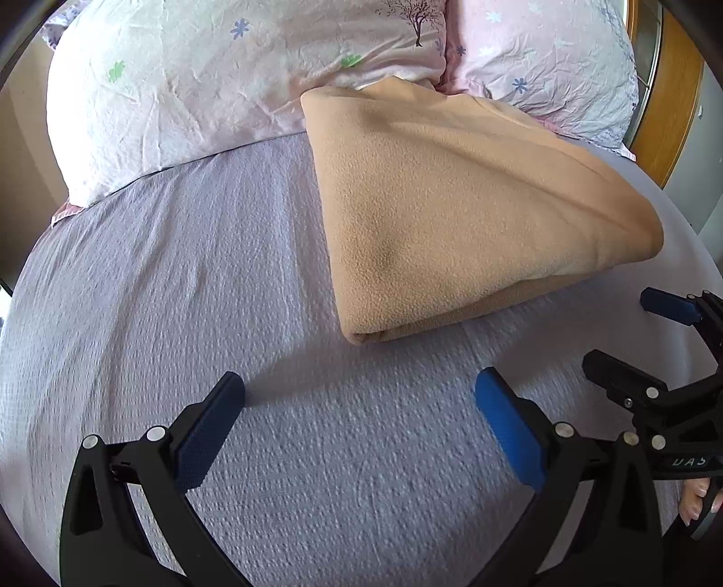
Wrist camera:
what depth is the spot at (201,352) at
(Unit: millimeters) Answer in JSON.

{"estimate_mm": 124}

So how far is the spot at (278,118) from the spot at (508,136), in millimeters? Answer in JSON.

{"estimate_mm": 219}

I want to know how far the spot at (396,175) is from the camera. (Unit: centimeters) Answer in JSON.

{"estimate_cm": 11.9}

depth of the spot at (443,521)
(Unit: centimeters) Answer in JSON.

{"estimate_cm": 7.7}

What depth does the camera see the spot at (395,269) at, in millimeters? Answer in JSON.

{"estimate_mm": 111}

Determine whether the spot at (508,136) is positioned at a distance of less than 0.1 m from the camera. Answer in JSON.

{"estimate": false}

